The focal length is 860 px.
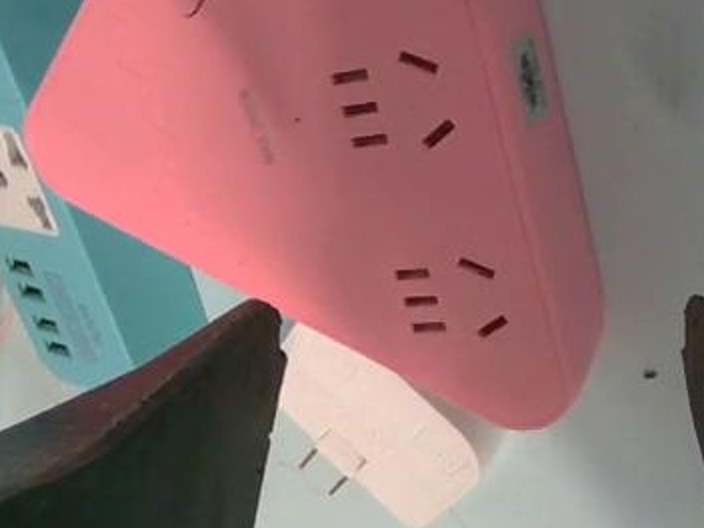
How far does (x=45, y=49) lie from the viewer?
9.17 inches

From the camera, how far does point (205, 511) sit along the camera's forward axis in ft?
0.366

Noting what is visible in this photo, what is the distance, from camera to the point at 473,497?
25.7 centimetres

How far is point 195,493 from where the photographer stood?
0.355 feet

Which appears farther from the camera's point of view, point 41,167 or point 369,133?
point 41,167

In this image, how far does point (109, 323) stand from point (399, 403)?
3.67 inches

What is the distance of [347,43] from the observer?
0.155 meters

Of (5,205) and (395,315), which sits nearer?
(395,315)

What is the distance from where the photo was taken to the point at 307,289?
0.624ft

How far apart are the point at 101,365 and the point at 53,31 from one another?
0.343 feet

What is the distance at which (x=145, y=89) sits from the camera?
0.182 metres

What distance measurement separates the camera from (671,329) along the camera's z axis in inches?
7.25

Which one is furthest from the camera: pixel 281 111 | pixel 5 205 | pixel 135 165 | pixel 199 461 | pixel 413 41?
pixel 5 205

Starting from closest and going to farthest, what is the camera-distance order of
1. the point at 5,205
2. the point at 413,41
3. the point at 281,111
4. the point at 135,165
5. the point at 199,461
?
the point at 199,461 < the point at 413,41 < the point at 281,111 < the point at 135,165 < the point at 5,205

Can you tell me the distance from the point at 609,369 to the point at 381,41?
0.324 ft

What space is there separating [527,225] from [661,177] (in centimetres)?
3.3

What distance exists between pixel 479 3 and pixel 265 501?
24.0cm

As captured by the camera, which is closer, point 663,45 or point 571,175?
point 663,45

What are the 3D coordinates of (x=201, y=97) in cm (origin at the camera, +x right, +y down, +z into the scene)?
(-2.9, -3.3, 17.6)

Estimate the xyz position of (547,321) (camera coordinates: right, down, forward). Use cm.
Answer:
(3.9, 1.1, 16.6)

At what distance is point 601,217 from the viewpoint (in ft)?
0.592

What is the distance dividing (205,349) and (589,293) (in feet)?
0.305

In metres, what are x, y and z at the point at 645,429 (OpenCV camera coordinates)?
(0.071, 0.040, 0.203)
